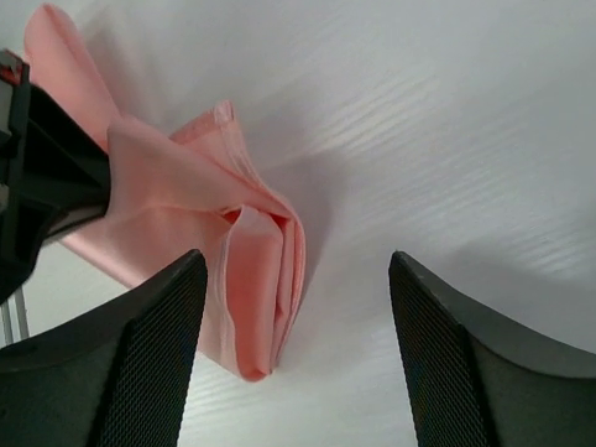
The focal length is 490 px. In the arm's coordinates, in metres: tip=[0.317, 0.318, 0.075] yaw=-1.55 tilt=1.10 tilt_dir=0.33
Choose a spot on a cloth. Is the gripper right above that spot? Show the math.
Cloth: pixel (187, 187)
Where the gripper would land: (372, 267)
Gap right in the picture ≈ -0.074 m
Gap up in the picture ≈ 0.035 m
Picture right, in the arm's axes = (cos(yaw), sin(yaw)) = (cos(-1.55), sin(-1.55)) = (0.021, -1.000)
Picture up, in the arm's axes = (-sin(yaw), cos(yaw)) = (1.000, 0.021)
Move = gap right × picture right + gap up × picture up = -0.074 × (0.021, -1.000) + 0.035 × (1.000, 0.021) = (0.033, 0.075) m
Target = tip + move = (0.317, 0.318) + (0.033, 0.075) = (0.350, 0.393) m
Distance to move = √(0.033² + 0.075²) = 0.082 m
Lined up (within 0.02 m)? 0.082 ≥ 0.02, so no
